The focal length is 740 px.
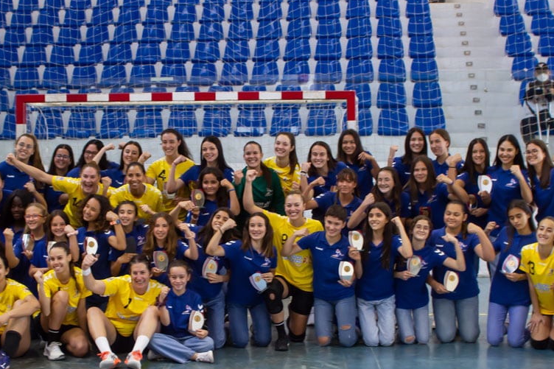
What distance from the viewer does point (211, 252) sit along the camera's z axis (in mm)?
5952

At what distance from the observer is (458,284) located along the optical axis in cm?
629

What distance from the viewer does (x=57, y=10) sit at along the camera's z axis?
14.3 meters

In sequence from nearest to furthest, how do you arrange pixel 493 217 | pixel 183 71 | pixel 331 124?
pixel 493 217 → pixel 331 124 → pixel 183 71

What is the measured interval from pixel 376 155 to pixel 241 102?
2.34 m

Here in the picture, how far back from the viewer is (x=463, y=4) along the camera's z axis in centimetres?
1537

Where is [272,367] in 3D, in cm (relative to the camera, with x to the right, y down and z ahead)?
(-4, 138, 551)

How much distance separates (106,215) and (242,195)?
1268 millimetres

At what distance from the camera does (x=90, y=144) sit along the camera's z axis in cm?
733

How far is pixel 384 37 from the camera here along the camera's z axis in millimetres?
13102

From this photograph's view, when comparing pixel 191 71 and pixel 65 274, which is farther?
pixel 191 71

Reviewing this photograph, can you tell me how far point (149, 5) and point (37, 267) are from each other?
364 inches

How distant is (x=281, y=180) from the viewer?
7.01 meters

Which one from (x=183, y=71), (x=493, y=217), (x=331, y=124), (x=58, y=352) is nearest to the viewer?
(x=58, y=352)

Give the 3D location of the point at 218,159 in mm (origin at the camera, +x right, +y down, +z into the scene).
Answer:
(-536, -227, 6738)

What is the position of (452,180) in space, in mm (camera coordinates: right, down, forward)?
(1585, -35, 6818)

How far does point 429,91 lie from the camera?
11683 mm

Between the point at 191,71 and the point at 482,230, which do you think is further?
the point at 191,71

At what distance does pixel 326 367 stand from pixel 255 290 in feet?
3.10

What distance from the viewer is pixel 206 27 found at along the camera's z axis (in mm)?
13629

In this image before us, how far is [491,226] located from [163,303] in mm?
2949

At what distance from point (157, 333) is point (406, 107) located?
7.05 m

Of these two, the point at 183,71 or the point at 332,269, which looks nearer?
the point at 332,269
